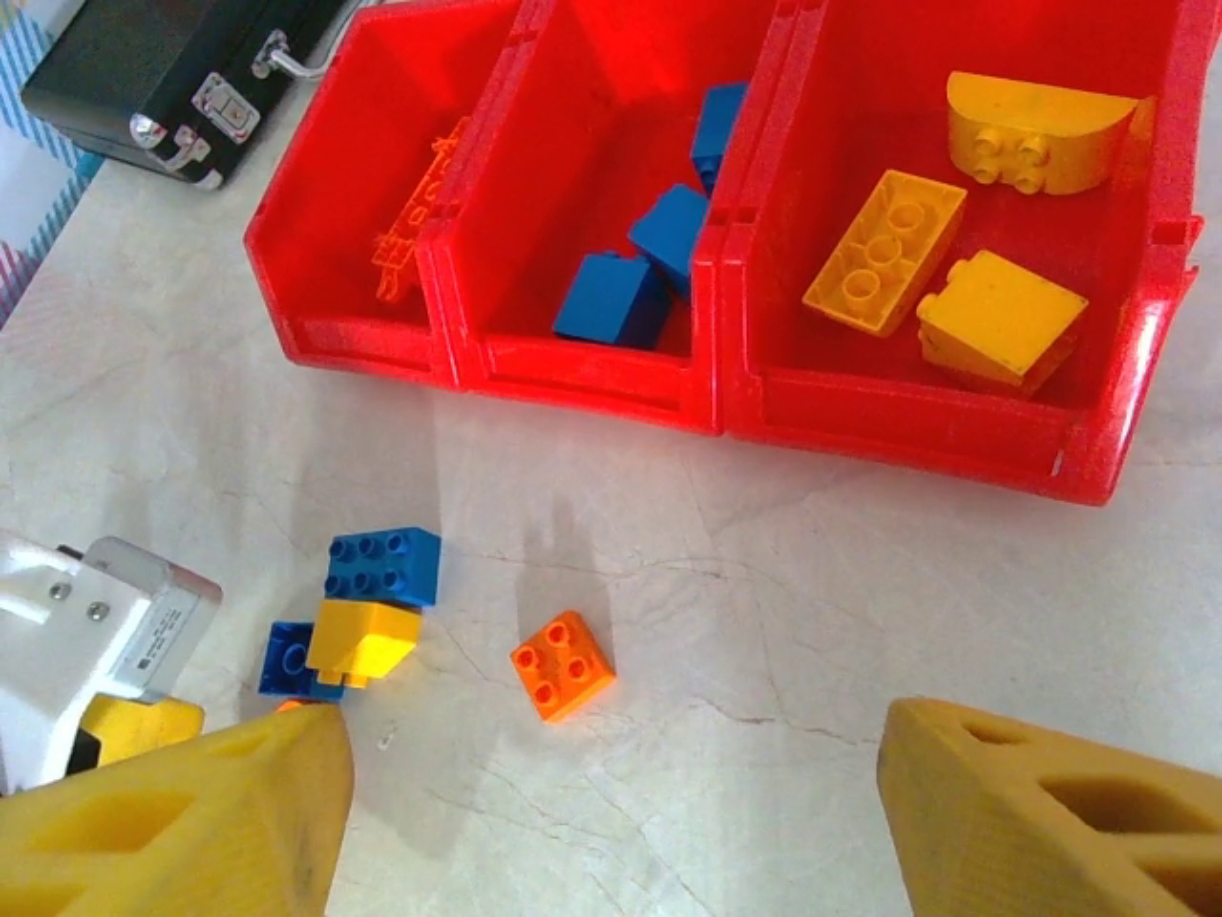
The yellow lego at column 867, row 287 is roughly 3.5cm across.
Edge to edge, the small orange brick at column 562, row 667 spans 3.3cm.
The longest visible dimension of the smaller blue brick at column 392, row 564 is 4.9cm.
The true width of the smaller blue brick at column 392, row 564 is 3.0cm.
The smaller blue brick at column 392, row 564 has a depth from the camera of 32.5cm.
